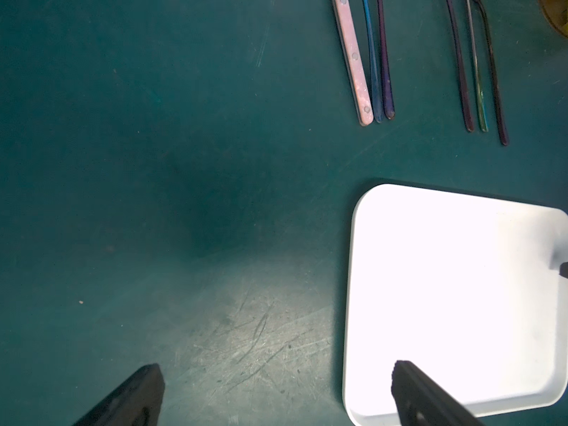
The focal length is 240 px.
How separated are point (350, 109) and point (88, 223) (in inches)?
9.59

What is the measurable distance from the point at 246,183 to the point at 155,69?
0.110 m

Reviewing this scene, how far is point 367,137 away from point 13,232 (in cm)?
29.8

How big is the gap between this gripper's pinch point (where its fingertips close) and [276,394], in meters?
0.151

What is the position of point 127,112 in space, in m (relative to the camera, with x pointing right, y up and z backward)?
(-0.122, 0.073, -0.187)

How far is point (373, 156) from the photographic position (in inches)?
9.62

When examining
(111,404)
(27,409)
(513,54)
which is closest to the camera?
(111,404)

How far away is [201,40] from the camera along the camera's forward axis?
205 mm

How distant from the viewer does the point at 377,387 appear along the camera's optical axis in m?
0.233

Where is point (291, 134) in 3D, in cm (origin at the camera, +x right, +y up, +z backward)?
(0.7, 6.6, -22.2)

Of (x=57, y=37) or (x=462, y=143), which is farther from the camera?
(x=462, y=143)

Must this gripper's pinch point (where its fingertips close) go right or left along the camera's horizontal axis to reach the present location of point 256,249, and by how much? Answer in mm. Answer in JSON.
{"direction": "left", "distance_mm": 23}

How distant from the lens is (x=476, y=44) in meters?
0.287

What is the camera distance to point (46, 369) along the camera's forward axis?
0.539ft

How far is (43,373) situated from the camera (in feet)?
0.536

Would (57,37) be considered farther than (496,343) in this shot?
No

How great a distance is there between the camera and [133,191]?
0.185m

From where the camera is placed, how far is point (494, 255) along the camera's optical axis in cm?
27.9

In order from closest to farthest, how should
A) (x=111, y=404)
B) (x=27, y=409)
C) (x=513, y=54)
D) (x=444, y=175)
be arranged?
(x=111, y=404) → (x=27, y=409) → (x=444, y=175) → (x=513, y=54)

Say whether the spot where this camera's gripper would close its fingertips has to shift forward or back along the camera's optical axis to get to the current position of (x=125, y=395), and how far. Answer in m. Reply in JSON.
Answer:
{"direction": "back", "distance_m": 0.022}

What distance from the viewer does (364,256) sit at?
9.15 inches

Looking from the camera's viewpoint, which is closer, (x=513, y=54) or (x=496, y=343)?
(x=496, y=343)

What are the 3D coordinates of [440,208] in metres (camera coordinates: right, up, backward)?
(0.167, 0.004, -0.260)

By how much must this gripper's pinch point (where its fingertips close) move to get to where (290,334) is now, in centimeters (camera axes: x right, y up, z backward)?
(0.8, -4.8, -12.1)

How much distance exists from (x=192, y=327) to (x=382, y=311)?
18.2 centimetres

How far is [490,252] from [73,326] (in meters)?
0.411

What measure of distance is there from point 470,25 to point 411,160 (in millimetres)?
165
